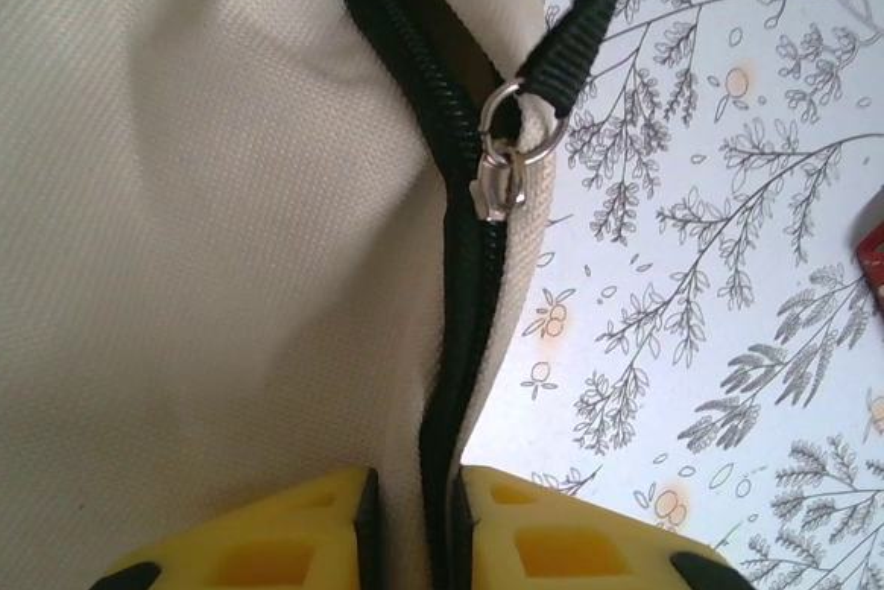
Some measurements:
the slider at (498, 189) alignment move from the gripper axis ... 0.011 m right and 0.048 m up
approach-axis distance from the gripper tips to the slider at (498, 189) ... 0.008 m
